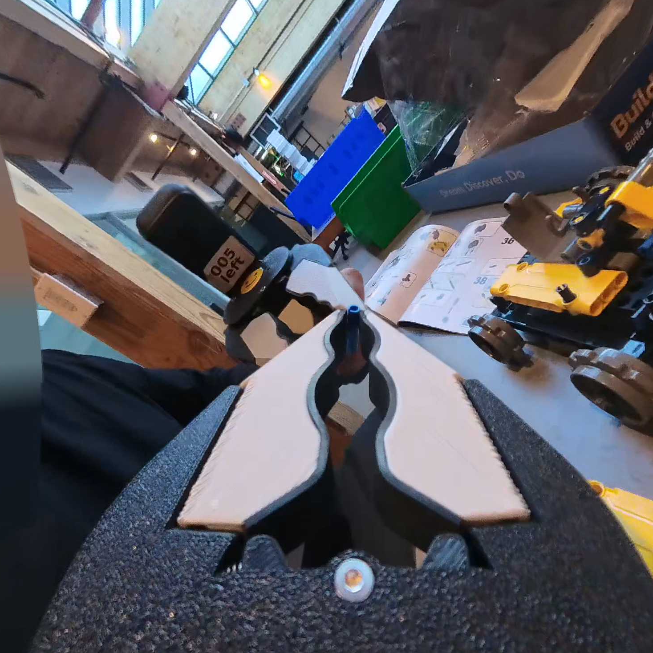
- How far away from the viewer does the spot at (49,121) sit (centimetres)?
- Approximately 429.0 cm
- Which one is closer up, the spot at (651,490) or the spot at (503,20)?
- The spot at (651,490)
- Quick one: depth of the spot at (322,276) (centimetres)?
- Approximately 22.1 cm
